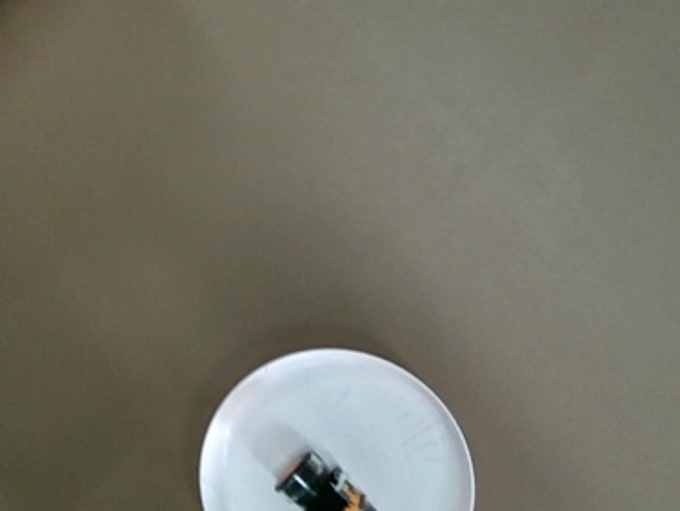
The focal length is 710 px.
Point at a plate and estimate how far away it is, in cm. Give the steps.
Location: (350, 406)
Edge pixels: (200, 483), (473, 483)
Size in pixels = 473 - 200 = 273 px
Real size ≈ 18.5 cm
Depth = focal length * real size / size in pixels = 710 * 18.5 / 273 = 48.1 cm
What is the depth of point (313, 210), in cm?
46.8
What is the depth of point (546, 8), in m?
0.437
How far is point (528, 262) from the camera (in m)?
0.454
